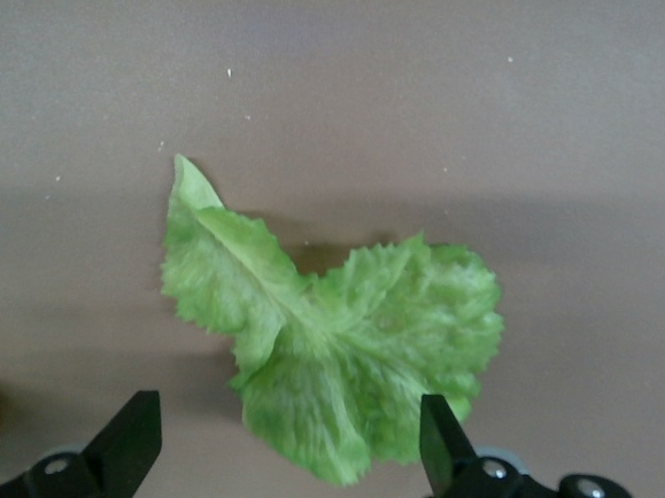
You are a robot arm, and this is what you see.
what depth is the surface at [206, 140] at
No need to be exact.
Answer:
18 cm
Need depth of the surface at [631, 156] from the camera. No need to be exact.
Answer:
19 cm
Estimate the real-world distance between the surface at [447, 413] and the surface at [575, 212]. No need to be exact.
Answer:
12 cm
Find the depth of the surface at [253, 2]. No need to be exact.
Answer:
17 cm
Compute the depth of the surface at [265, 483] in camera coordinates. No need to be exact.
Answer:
22 cm
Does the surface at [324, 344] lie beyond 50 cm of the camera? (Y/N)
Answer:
N
